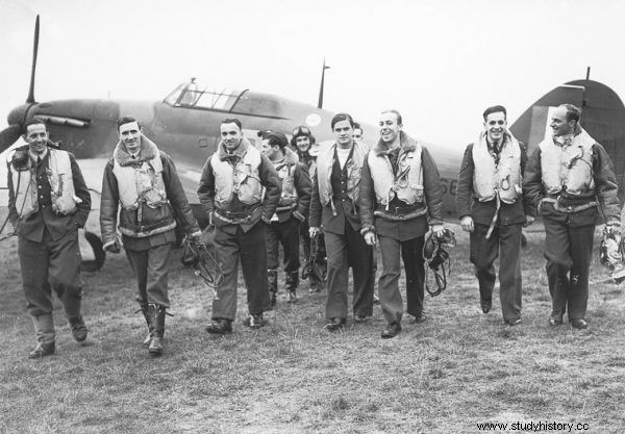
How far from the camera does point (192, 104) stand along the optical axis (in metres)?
12.0

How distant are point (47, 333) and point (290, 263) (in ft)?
9.27

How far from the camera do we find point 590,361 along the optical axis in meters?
5.21

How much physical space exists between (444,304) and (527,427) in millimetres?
3826

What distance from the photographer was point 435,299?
813cm

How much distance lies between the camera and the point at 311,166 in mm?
9078

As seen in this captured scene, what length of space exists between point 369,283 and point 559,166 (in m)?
2.09

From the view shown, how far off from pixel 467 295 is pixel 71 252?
428cm

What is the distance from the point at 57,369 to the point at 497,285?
5.11m

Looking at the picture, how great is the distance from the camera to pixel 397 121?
21.4 feet

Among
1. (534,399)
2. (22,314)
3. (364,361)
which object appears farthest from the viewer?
(22,314)

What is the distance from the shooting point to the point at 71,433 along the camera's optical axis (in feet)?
15.0

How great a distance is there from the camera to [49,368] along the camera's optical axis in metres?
6.15

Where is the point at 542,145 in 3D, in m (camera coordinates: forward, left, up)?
(6.38, -2.00, 0.63)

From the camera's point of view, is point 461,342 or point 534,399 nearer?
point 534,399

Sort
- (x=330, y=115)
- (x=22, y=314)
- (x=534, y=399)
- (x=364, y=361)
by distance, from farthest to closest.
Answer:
(x=330, y=115), (x=22, y=314), (x=364, y=361), (x=534, y=399)

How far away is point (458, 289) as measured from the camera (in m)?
8.61

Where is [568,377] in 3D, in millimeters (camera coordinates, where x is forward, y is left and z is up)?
(4848, -1692, -1062)

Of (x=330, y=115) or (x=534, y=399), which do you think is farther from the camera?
(x=330, y=115)

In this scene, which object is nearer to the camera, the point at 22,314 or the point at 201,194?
the point at 201,194

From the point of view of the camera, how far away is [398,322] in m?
6.45

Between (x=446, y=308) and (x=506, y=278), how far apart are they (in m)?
1.19

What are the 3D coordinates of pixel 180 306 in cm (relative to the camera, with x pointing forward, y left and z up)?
(873, 157, -107)
